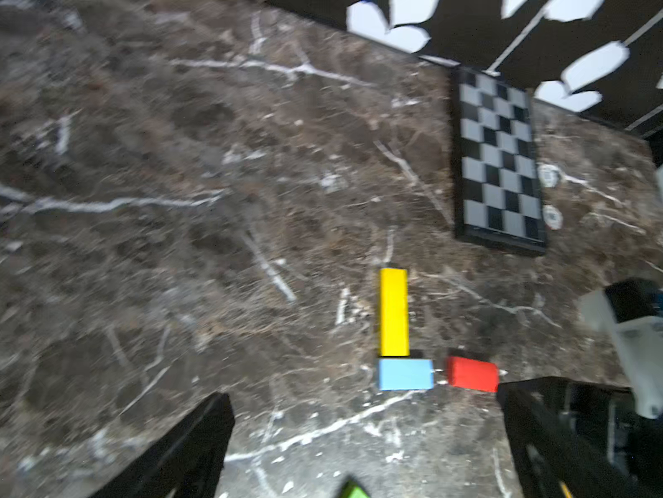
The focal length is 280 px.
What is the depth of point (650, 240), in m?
0.524
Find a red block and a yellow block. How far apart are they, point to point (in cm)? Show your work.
Red block: at (469, 373), depth ~ 31.7 cm
Yellow block: at (394, 325), depth ~ 30.6 cm
Offset across the image ~ 10.2 cm
Depth offset = 31.7 - 30.6 = 1.1 cm
Total distance = sqrt(offset across the image**2 + depth offset**2) = sqrt(10.2**2 + 1.1**2) = 10.3 cm
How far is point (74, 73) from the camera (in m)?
0.289
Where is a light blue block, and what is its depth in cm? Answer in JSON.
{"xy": [405, 373], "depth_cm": 29.4}
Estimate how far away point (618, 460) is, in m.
0.182
